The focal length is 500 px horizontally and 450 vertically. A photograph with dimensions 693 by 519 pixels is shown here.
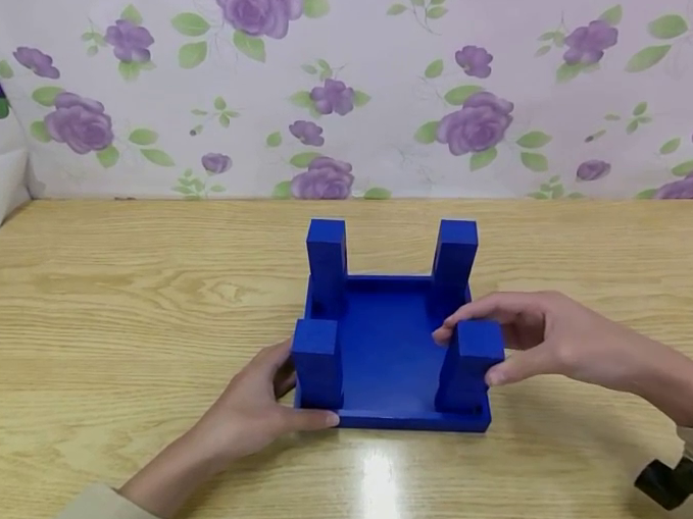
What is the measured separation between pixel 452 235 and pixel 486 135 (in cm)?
21.5

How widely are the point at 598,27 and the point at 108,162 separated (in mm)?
564

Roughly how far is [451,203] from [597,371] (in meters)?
0.35

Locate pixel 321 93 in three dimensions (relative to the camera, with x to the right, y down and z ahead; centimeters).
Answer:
(-2.7, -20.2, 54.1)

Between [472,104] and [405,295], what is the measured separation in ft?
0.82

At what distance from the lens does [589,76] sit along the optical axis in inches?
20.47

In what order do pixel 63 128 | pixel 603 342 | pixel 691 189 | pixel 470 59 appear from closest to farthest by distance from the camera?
pixel 603 342, pixel 470 59, pixel 63 128, pixel 691 189

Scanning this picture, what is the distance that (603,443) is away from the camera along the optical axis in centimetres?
43.7

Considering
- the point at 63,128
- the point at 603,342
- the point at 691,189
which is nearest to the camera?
the point at 603,342

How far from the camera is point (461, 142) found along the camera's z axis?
59.5 centimetres

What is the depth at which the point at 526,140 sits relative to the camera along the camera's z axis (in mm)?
590

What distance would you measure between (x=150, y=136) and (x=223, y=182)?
0.10 m

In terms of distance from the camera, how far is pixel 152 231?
2.029ft

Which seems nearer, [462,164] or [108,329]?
[108,329]

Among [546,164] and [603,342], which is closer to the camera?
[603,342]

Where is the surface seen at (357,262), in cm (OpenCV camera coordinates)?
(1.2, 0.3, 55.1)

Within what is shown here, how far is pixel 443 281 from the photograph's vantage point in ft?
1.52

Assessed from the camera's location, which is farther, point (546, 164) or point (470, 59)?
point (546, 164)

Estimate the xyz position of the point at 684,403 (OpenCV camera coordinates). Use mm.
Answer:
(212, 101, 326)

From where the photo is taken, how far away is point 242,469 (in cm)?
42.0

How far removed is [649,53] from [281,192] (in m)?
0.43

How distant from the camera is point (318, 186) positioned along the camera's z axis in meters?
0.64

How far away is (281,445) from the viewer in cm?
43.3
